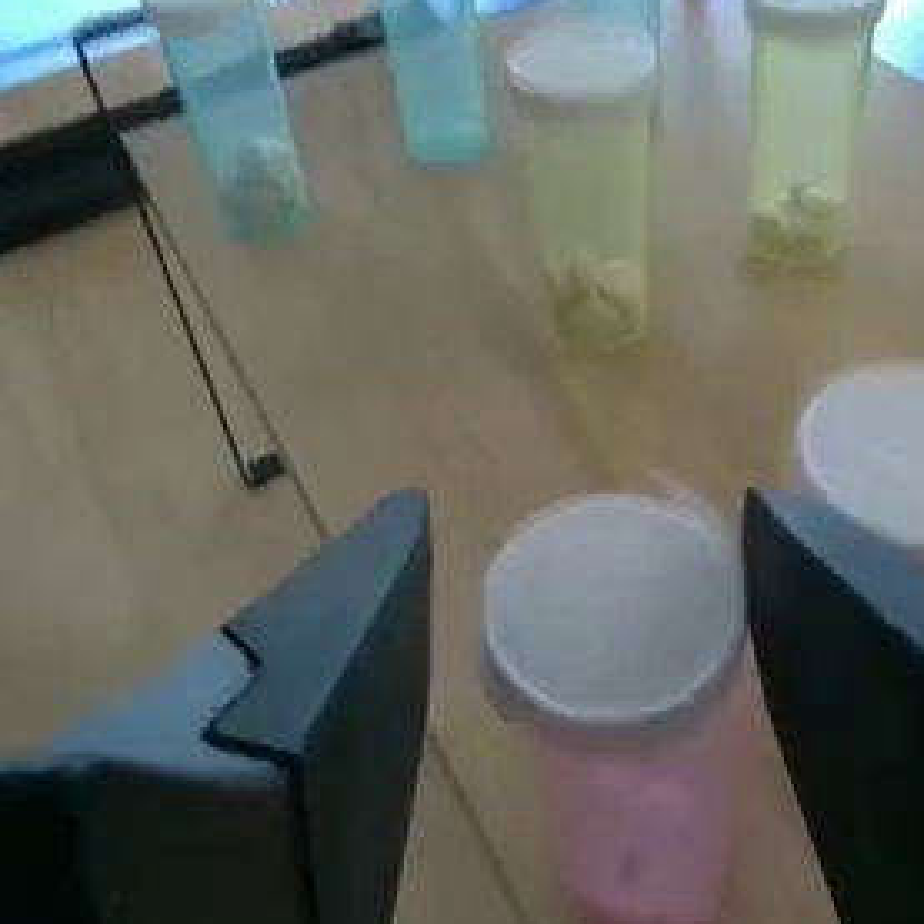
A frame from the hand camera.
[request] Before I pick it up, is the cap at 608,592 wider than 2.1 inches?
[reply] No.
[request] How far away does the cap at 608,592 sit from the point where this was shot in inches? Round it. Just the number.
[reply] 4
